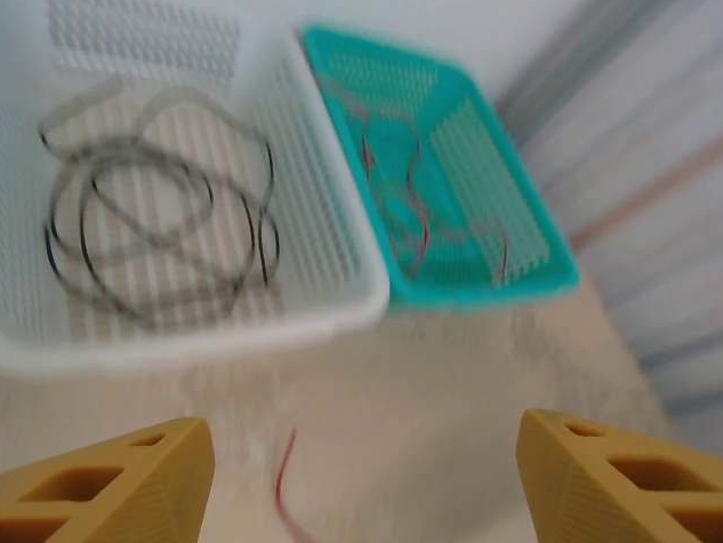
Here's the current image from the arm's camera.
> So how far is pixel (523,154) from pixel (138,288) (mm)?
Roughly 738 mm.
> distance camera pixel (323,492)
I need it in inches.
The depth is 14.0 in.
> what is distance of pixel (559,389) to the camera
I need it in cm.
About 54.6 cm from the camera.
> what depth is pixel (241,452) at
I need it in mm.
Approximately 340 mm.
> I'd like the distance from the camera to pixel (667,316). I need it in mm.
Estimated at 675 mm.
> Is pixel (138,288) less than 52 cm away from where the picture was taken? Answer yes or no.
Yes
